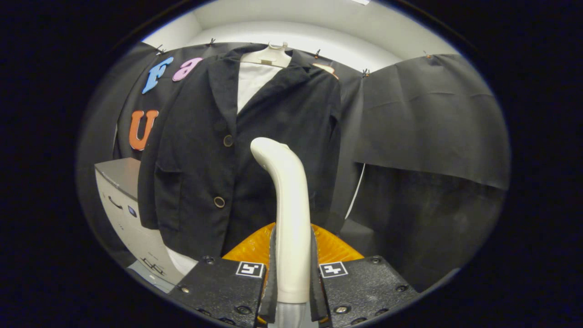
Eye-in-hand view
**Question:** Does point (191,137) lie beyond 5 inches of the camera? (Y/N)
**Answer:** Y

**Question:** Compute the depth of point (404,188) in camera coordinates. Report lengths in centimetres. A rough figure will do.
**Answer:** Approximately 52 centimetres

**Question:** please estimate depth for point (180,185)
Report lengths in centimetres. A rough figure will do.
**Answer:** Approximately 22 centimetres

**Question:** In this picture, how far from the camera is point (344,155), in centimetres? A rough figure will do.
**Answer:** Approximately 85 centimetres

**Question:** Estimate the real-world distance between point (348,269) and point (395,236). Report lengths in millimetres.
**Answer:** Approximately 707 millimetres

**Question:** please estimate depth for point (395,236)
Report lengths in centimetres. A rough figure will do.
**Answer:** Approximately 49 centimetres

